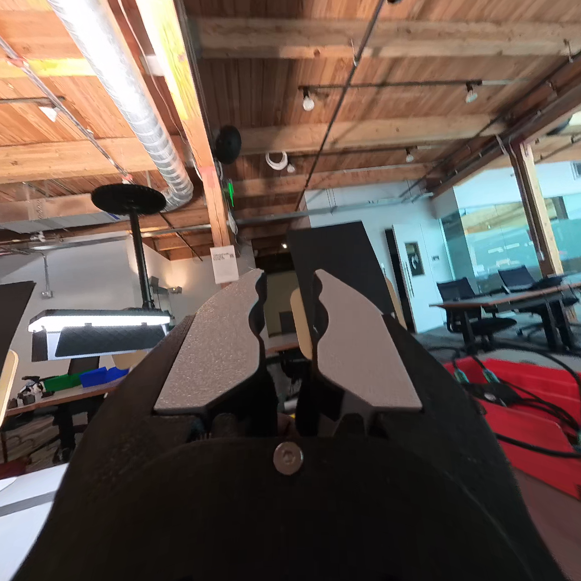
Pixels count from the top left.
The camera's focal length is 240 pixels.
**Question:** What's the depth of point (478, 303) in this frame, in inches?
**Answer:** 89.7in.

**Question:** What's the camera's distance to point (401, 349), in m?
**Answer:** 0.079m.

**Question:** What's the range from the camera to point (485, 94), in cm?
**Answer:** 342.2cm.

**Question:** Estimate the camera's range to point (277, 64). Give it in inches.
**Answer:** 96.4in.

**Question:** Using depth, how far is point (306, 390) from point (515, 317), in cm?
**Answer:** 574.8cm.

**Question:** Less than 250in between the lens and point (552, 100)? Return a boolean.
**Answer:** True

